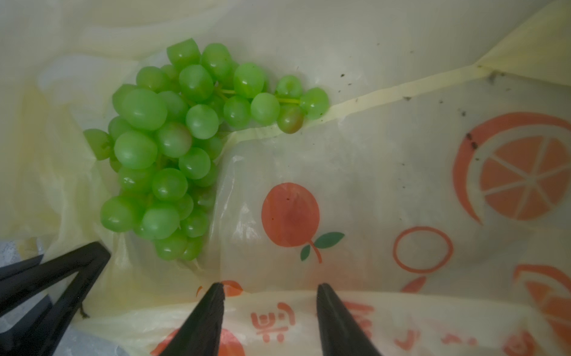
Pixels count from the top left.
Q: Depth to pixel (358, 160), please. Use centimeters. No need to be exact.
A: About 14 cm from the camera.
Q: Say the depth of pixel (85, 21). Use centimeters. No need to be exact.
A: Pixel (85, 21) sits about 18 cm away.
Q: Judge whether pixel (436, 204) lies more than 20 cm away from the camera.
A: no
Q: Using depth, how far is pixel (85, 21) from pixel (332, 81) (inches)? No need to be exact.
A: Just about 9 in.
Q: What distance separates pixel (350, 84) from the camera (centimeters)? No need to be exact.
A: 14 cm, roughly.
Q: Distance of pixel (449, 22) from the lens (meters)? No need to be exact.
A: Roughly 0.14 m.
